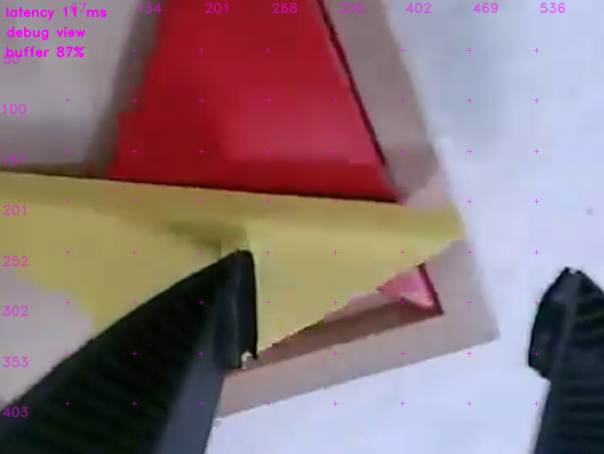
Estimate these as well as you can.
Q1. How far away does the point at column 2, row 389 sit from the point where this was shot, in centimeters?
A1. ~17.3 cm.

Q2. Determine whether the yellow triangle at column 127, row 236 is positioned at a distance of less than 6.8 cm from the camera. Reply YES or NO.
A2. NO.

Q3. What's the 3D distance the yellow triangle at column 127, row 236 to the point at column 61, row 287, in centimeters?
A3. ~2.2 cm.

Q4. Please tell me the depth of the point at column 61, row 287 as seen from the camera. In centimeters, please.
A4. ~15.8 cm.

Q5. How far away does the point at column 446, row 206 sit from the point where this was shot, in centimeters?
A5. ~14.8 cm.

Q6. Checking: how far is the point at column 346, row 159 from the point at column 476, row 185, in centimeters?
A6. ~2.7 cm.

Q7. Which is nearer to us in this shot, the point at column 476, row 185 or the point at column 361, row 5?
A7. The point at column 361, row 5.

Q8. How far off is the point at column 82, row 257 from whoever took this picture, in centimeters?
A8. ~15.2 cm.

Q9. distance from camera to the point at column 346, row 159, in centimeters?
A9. ~14.2 cm.

